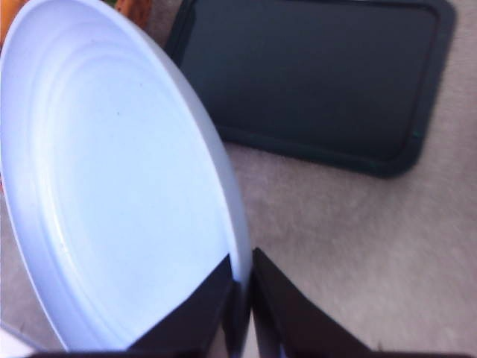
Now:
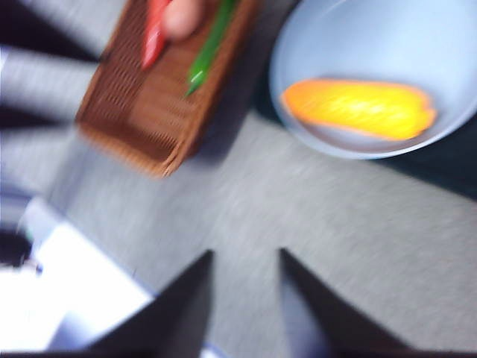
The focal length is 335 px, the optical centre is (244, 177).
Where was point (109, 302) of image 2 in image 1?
out of view
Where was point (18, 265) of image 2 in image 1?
out of view
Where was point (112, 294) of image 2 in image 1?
out of view
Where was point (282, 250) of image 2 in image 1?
on the gripper
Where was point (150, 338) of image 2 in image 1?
on the gripper
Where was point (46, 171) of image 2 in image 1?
out of view
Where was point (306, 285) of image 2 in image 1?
on the gripper
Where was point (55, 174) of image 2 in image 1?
out of view
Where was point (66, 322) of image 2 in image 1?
out of view
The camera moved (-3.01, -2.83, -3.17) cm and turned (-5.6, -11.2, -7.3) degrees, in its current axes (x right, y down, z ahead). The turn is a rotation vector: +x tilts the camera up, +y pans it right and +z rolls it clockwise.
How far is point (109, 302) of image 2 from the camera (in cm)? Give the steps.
Same point in image 1: out of view, so can't triangulate
Depth ≈ 44.3 cm
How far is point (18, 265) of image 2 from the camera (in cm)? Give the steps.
Same point in image 1: out of view, so can't triangulate
Depth ≈ 48.9 cm
